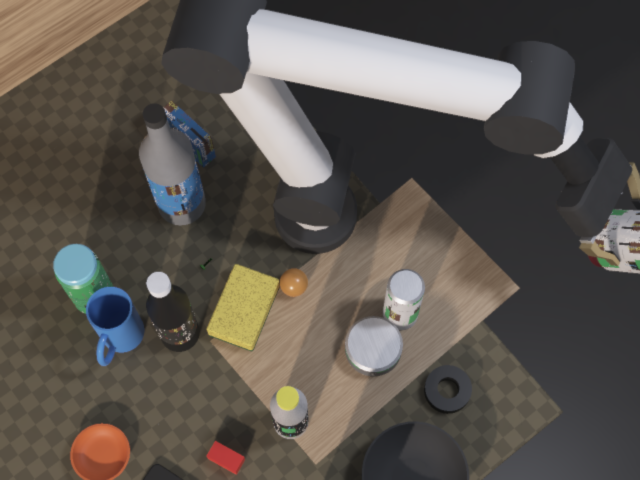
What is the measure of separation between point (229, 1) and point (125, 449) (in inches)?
27.21

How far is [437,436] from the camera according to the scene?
1576mm

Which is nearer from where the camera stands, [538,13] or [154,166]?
[154,166]

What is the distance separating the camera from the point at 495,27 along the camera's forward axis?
2912 millimetres

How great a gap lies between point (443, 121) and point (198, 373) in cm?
136.4

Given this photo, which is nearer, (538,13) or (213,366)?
(213,366)

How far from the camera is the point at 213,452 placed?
157.8 cm

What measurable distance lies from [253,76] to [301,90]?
1.545 meters

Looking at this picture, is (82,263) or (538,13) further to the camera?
(538,13)

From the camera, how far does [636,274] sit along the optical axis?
2.660 meters

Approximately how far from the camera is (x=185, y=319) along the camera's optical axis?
60.78 inches

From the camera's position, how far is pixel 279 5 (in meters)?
2.941

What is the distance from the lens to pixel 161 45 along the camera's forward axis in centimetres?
184.8

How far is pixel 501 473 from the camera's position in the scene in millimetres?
2489

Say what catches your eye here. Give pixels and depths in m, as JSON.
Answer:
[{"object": "can", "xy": [373, 346], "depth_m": 1.621}, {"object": "mug", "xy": [110, 315], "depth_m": 1.670}]

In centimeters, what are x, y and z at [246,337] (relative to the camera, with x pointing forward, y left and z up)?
(163.0, 10.8, -14.4)

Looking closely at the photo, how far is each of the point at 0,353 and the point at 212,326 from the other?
323mm

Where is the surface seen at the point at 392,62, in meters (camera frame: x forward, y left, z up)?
(1.299, -0.085, 0.209)
